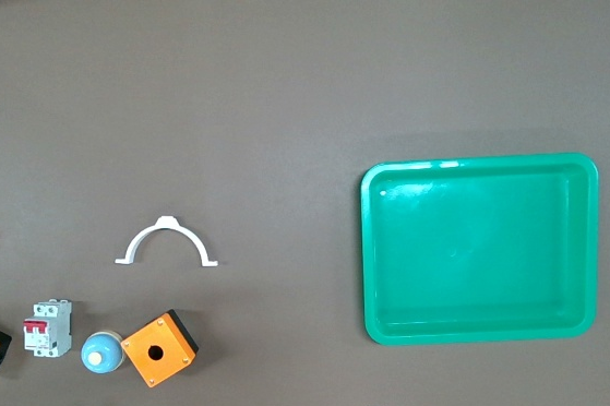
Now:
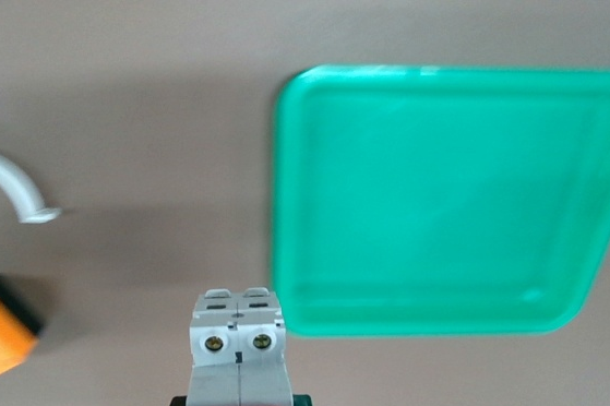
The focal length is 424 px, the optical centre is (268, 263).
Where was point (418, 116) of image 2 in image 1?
[445, 189]
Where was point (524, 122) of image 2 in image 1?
[515, 188]
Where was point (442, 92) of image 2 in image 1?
[458, 174]
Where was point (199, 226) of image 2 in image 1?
[309, 269]
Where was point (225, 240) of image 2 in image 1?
[327, 278]
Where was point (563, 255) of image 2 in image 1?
[570, 277]
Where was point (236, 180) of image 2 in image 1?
[333, 236]
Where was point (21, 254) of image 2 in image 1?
[190, 294]
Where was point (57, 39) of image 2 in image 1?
[232, 161]
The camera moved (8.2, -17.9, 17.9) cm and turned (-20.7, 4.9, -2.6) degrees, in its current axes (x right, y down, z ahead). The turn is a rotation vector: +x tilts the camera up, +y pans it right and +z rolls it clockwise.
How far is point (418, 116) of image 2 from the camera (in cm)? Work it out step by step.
Same point in image 1: (445, 189)
Lens distortion: small
With the camera's turn undone = (445, 189) rotated by (20.7, -4.9, 2.6) degrees = (432, 27)
Disparity in y = 27 - 116 = -89 px
Pixels from centre = 27 - 263 = -236 px
Depth = (focal length * move down - pixels from centre * move ahead) / disparity = (424 * (-17.9) - (-236) * 17.9) / (-89) = (-7589.6 - (-4224.4)) / (-89) = -3365.2 / (-89) = 37.8 cm
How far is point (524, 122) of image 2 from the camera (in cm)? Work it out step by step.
Same point in image 1: (515, 188)
Lens distortion: small
With the camera's turn undone = (515, 188) rotated by (20.7, -4.9, 2.6) degrees = (505, 32)
Disparity in y = 32 - 122 = -90 px
Pixels from centre = 32 - 263 = -231 px
Depth = (focal length * move down - pixels from centre * move ahead) / disparity = (424 * (-17.9) - (-231) * 17.9) / (-90) = (-7589.6 - (-4134.9)) / (-90) = -3454.7 / (-90) = 38.4 cm
